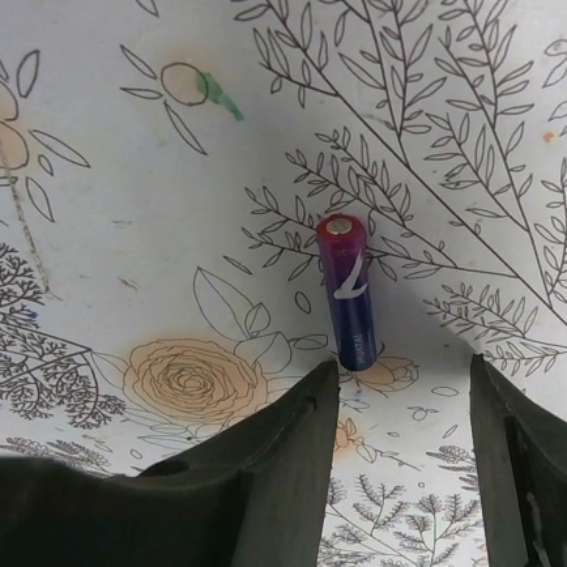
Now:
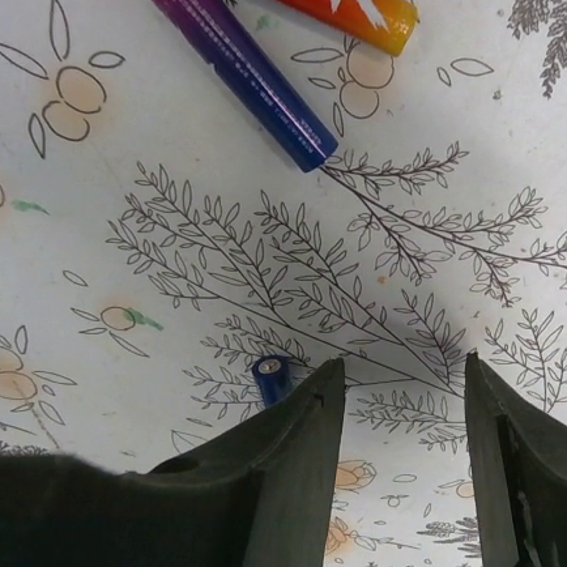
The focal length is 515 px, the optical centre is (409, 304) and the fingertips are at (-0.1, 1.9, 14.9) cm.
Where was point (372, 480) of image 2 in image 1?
[410, 385]
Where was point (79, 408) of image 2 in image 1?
[81, 203]
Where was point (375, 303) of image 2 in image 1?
[525, 167]
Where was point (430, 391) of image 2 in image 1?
[526, 296]
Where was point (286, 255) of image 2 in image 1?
[452, 62]
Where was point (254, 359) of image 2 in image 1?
[342, 200]
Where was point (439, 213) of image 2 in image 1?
out of view
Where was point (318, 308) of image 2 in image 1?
[454, 152]
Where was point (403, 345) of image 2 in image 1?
[527, 231]
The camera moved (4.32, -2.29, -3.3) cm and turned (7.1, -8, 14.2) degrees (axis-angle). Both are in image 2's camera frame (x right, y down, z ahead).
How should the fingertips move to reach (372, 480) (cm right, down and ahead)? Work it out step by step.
Same point in image 1: (410, 385)
Lens distortion: small
Without the rotation = (410, 385) rotated by (-7.1, 8, -14.2) degrees = (512, 441)
Shift in x = 512 − 372 = 140 px
Pixels from centre = 512 − 409 = 103 px
Depth = (focal length × move right − pixels from centre × move ahead) / shift = (515 × 4.32 − 103 × (-3.3)) / 140 = (2224.8 − (-339.9)) / 140 = 2564.7 / 140 = 18.3 cm
Right of the camera = (x − centre x) × depth / focal length = (372 − 409) × 18.3 / 515 = -1.3 cm
Down from the camera = (y − centre y) × depth / focal length = (480 − 304) × 18.3 / 515 = 6.3 cm
Offset = (right, down, depth) − fingertips = (-1.3, 6.3, 18.3) − (-0.1, 1.9, 14.9) = (-1.2, 4.4, 3.4) cm
Between the fingers? no
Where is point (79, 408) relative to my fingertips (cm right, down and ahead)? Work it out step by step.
Same point in image 1: (81, 203)
Lens distortion: small
Without the rotation = (81, 203) rotated by (-7.1, 8, -14.2) degrees = (170, 340)
Shift in x = 170 − 79 = 91 px
Pixels from centre = 170 − 409 = -239 px
Depth = (focal length × move right − pixels from centre × move ahead) / shift = (515 × 4.32 − (-239) × (-3.3)) / 91 = (2224.8 − 788.7) / 91 = 1436.1 / 91 = 15.8 cm
Right of the camera = (x − centre x) × depth / focal length = (79 − 409) × 15.8 / 515 = -10.1 cm
Down from the camera = (y − centre y) × depth / focal length = (408 − 304) × 15.8 / 515 = 3.2 cm
Offset = (right, down, depth) − fingertips = (-10.1, 3.2, 15.8) − (-0.1, 1.9, 14.9) = (-10.0, 1.3, 0.9) cm
Between the fingers? no
